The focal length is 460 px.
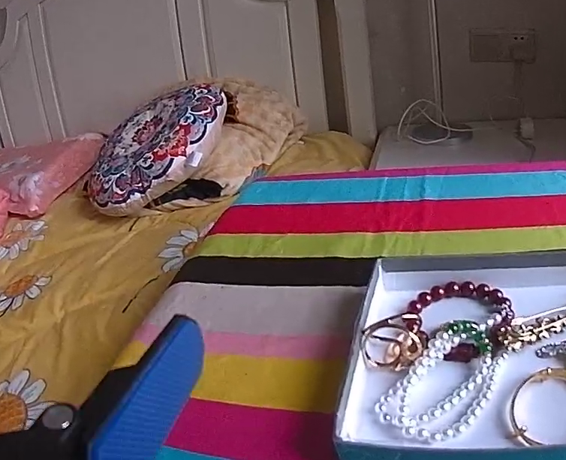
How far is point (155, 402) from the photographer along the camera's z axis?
0.094 m

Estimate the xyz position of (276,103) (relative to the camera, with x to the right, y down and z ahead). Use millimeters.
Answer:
(-23, -320, 1162)

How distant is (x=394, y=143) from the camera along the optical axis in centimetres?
107.3

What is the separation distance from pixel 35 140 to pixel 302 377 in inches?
64.54

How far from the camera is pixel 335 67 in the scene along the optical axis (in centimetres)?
115.6

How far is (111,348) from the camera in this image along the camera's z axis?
606 mm

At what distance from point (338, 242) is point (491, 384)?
22.8 cm

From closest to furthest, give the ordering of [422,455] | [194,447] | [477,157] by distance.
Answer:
[422,455]
[194,447]
[477,157]

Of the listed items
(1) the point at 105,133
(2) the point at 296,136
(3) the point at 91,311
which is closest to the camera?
(3) the point at 91,311

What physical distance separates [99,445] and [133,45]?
139.8 cm

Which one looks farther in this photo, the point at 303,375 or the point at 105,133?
the point at 105,133

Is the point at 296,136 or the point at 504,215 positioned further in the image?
the point at 296,136

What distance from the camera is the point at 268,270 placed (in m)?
0.430

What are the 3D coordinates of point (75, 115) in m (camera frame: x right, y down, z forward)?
(-0.734, -0.366, 1.452)

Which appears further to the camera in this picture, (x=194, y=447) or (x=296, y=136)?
(x=296, y=136)

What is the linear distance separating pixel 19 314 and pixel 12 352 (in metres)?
0.110

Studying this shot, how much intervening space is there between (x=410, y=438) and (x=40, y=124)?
168.4 cm

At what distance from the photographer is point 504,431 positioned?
225 mm

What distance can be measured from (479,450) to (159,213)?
0.903 meters

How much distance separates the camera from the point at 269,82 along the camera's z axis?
1.214 metres

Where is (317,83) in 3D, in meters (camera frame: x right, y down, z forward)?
(0.082, -0.386, 1.183)

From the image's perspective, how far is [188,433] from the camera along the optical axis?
0.922ft

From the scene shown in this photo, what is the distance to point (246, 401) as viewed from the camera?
0.297 meters
